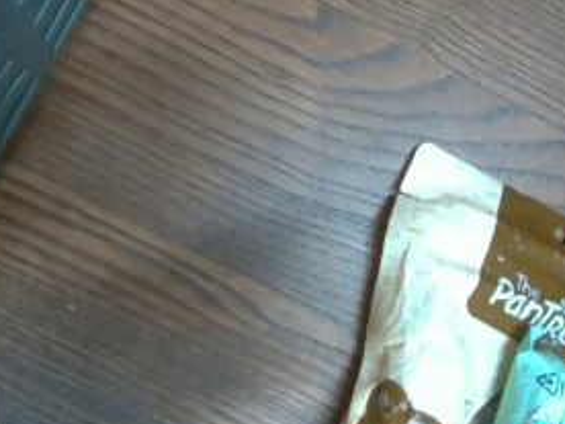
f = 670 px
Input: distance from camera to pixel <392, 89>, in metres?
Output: About 0.296 m.
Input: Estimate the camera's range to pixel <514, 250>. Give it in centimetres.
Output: About 28.4 cm.
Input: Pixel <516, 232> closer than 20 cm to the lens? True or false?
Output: False.
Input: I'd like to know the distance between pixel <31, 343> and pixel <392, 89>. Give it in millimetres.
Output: About 189 mm.
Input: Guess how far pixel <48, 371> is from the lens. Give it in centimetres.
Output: About 28.3 cm.
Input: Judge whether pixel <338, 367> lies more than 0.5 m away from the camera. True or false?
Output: False.
